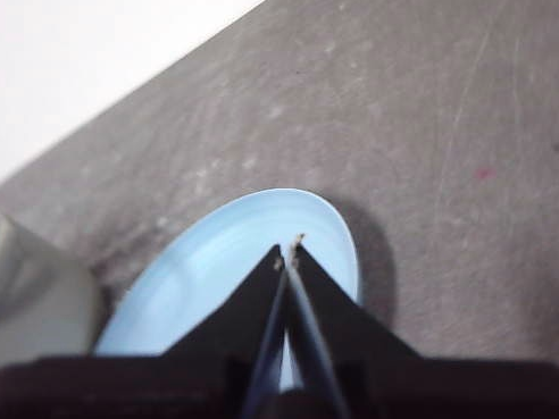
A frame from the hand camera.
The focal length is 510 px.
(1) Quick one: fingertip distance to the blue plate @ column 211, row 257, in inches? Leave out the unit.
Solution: 9.5
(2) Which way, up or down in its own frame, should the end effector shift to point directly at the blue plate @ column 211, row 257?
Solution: down
